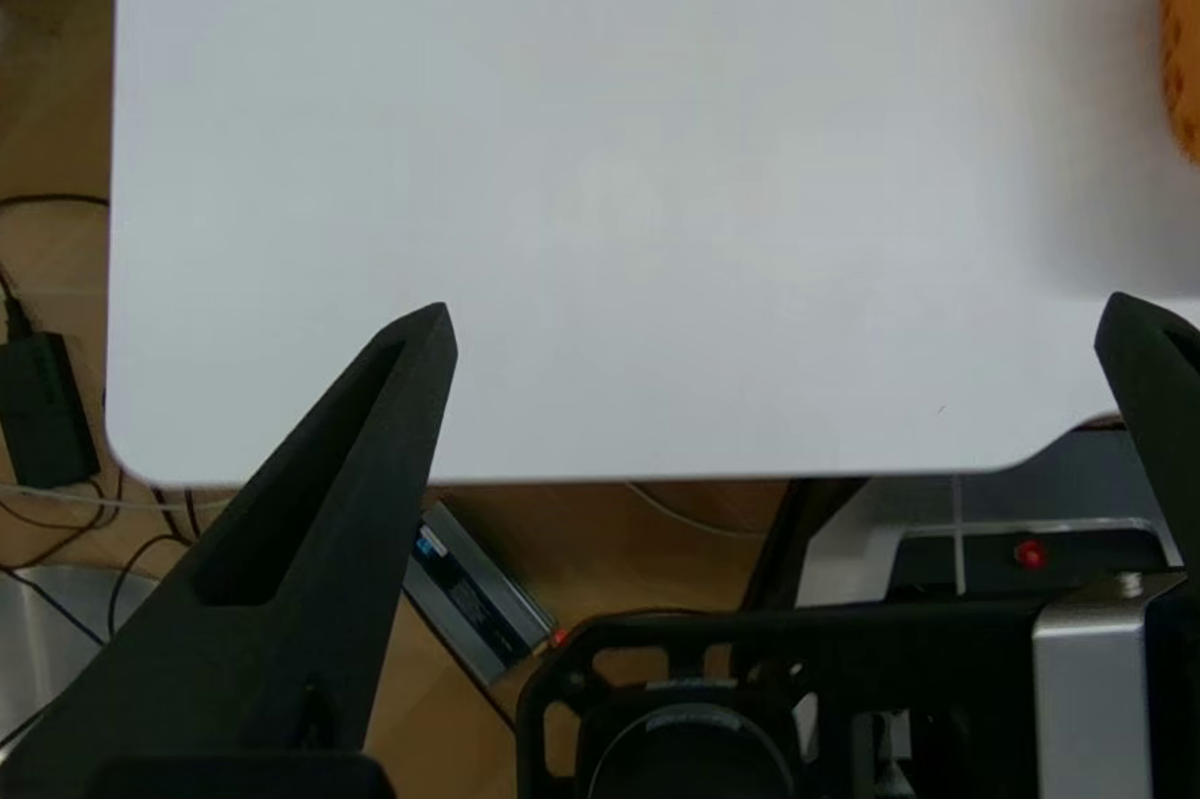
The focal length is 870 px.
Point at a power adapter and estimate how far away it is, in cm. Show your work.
Position in the image: (38, 400)
Endpoints: (8, 301), (62, 485)
Size in the image = √((62 − 8)² + (485 − 301)²) = 192 px
Physical size ≈ 23.5 cm
Distance = focal length × physical size ÷ size in the image = 870 × 23.5 ÷ 192 = 106.5 cm
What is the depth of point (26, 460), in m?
1.049
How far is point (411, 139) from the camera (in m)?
0.394
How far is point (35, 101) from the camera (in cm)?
106.8
